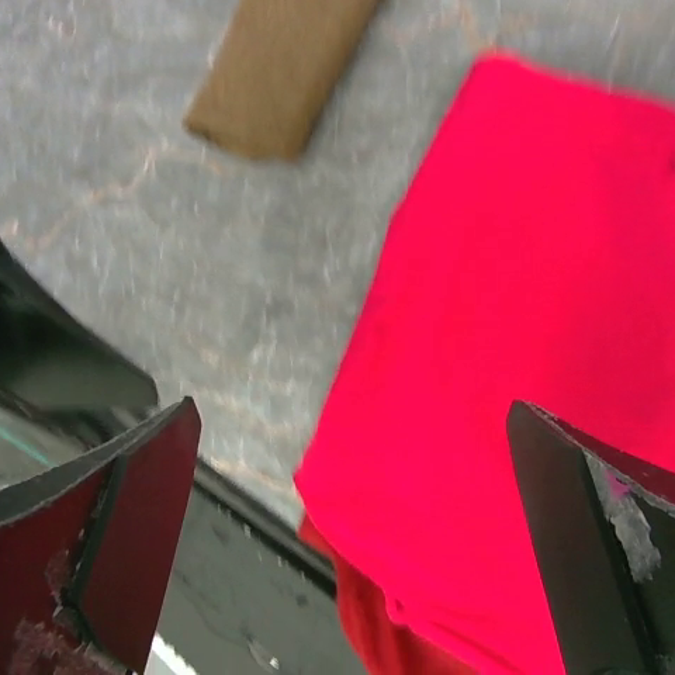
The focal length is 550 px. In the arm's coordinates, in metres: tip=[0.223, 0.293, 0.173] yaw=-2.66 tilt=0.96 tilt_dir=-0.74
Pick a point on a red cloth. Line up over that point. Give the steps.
Red cloth: pixel (595, 260)
Where the gripper would land: (474, 385)
Error right in the picture ≈ 0.055 m
Error up in the picture ≈ 0.056 m
Picture right, in the arm's axes = (cos(yaw), sin(yaw)) = (cos(-2.66), sin(-2.66)) = (-0.886, -0.463)
Picture up, in the arm's axes = (-sin(yaw), cos(yaw)) = (0.463, -0.886)
Move = error right * picture right + error up * picture up = 0.055 * (-0.886, -0.463) + 0.056 * (0.463, -0.886) = (-0.023, -0.075) m
Target = tip + move = (0.223, 0.293) + (-0.023, -0.075) = (0.200, 0.218) m
Distance to move = sqrt((-0.023)^2 + (-0.075)^2) = 0.078 m
Lined up before the move (within 0.02 m)? 0.078 >= 0.02, so no
